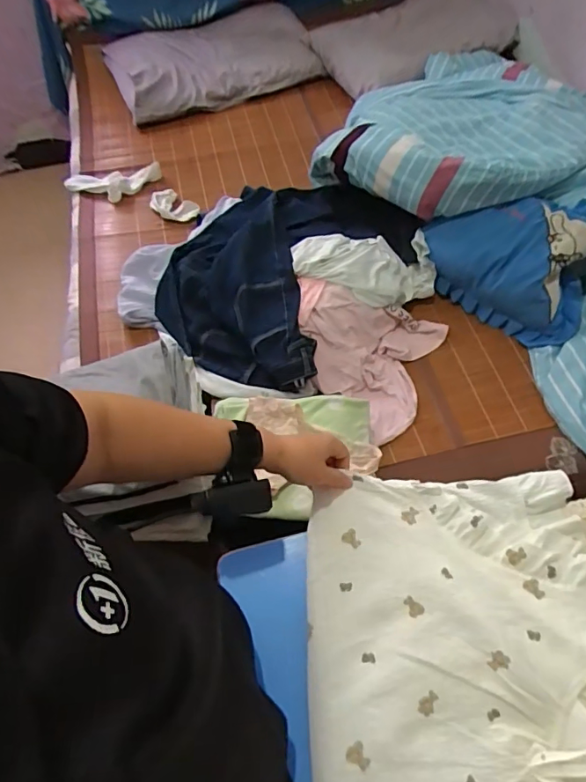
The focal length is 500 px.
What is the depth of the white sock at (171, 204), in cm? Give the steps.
Edges: (152, 193), (196, 218)
True span ≈ 14.2 cm
Apparent span = √((196 - 152)² + (218 - 193)²) = 51 px
Depth = focal length · true span / apparent span = 500 · 14.2 / 51 = 139.2 cm
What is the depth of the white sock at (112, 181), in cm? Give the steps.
Edges: (65, 187), (162, 175)
True span ≈ 28.4 cm
Apparent span = √((162 - 65)² + (187 - 175)²) = 98 px
Depth = focal length · true span / apparent span = 500 · 28.4 / 98 = 144.9 cm
